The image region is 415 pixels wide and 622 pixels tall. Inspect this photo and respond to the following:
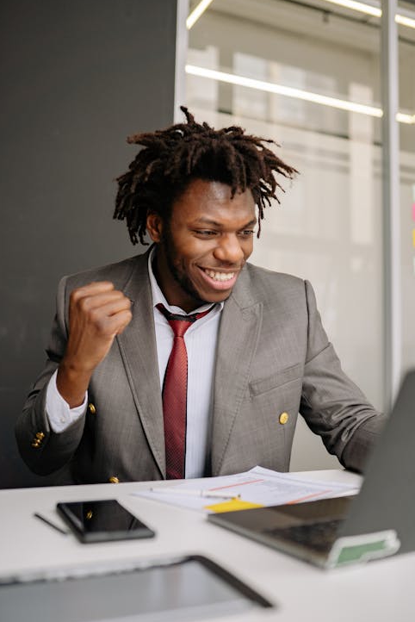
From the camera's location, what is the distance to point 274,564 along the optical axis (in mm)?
649

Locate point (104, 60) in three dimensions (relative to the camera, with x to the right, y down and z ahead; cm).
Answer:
(-45, -109, 259)

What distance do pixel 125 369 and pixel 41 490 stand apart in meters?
0.52

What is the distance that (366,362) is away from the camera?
10.1 ft

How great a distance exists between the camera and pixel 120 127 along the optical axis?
8.45ft

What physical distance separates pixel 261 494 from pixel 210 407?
577 millimetres

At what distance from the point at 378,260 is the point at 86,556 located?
9.03ft

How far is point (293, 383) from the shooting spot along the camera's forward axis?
1.60 meters

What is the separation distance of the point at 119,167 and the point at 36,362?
0.89 m

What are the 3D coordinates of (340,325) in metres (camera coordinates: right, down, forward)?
(0.68, 0.07, 3.04)

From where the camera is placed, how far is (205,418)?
1.54 meters

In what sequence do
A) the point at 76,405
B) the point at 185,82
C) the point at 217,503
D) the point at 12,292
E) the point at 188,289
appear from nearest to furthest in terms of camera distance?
1. the point at 217,503
2. the point at 76,405
3. the point at 188,289
4. the point at 12,292
5. the point at 185,82

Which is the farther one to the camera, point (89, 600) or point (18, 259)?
point (18, 259)

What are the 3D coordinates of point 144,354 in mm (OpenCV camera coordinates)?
(-162, 112, 1530)

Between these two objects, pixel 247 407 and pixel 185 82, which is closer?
pixel 247 407

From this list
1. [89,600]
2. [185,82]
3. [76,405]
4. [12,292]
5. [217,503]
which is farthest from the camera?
[185,82]

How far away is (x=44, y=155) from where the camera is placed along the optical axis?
7.98 feet

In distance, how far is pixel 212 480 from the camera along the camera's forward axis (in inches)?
44.8

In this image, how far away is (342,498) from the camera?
0.94m

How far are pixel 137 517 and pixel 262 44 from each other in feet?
9.04

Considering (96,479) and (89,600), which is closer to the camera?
(89,600)

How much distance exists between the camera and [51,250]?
2.40 meters

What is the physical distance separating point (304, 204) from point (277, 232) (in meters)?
0.22
